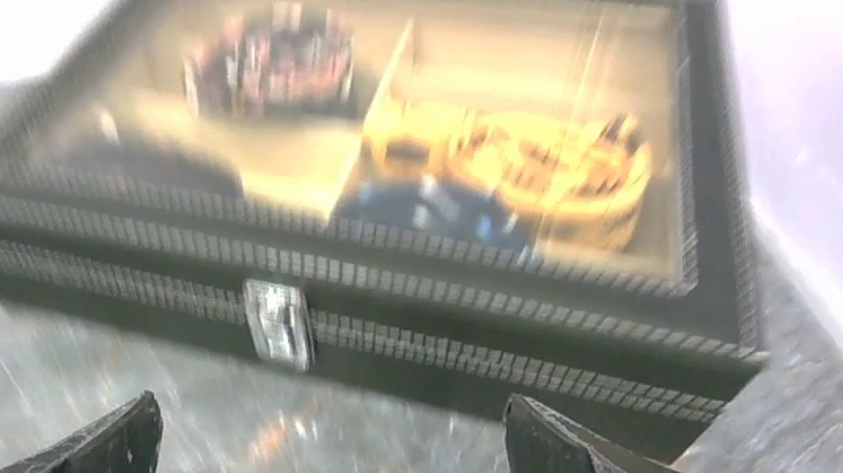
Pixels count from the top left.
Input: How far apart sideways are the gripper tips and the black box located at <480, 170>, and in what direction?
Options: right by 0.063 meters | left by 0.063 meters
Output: right by 0.063 meters
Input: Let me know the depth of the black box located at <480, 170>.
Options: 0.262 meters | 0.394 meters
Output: 0.262 meters
